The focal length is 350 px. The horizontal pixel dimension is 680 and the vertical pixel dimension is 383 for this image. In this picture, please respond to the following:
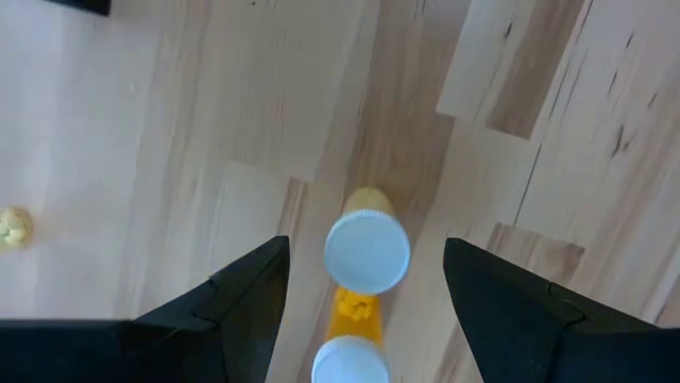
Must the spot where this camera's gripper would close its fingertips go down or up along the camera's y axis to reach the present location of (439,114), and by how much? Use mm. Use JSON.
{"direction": "up", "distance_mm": 54}

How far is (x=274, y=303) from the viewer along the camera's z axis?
8.7cm

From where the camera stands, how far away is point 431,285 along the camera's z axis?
0.535 ft

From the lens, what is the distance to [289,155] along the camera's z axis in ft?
0.516

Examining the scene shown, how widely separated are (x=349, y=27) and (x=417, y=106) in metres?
0.044

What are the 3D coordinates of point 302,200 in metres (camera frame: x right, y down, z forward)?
(-0.019, 0.003, 0.160)

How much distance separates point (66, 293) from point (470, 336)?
20.0 centimetres

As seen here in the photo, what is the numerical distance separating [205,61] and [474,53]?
0.117m

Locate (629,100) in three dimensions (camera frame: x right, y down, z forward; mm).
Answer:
(120, -39, 142)

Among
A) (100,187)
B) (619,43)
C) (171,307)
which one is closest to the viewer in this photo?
(171,307)

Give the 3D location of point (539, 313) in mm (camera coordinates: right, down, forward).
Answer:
(38, 23, 65)

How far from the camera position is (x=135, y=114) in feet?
0.523

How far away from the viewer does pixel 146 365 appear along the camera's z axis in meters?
0.037

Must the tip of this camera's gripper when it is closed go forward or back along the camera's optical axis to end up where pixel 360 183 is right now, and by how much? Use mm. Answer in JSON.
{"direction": "forward", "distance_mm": 48}

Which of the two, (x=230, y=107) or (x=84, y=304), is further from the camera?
(x=84, y=304)

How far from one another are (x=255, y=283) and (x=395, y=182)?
0.317 feet

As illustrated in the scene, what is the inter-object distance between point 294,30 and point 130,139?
0.093 metres

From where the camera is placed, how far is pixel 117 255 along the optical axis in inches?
6.81

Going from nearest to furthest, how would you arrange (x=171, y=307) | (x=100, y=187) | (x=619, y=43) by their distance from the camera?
(x=171, y=307) → (x=619, y=43) → (x=100, y=187)

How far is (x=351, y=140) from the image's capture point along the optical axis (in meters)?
0.154

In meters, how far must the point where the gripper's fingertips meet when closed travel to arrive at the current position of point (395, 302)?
0.067

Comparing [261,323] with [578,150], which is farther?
[578,150]

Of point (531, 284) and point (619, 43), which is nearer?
point (531, 284)

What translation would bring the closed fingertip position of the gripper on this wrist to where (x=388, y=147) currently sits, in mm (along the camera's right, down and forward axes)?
(10, -40, 44)

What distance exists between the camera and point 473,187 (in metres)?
0.153

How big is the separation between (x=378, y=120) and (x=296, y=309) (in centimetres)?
9.9

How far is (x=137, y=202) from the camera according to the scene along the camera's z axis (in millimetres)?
167
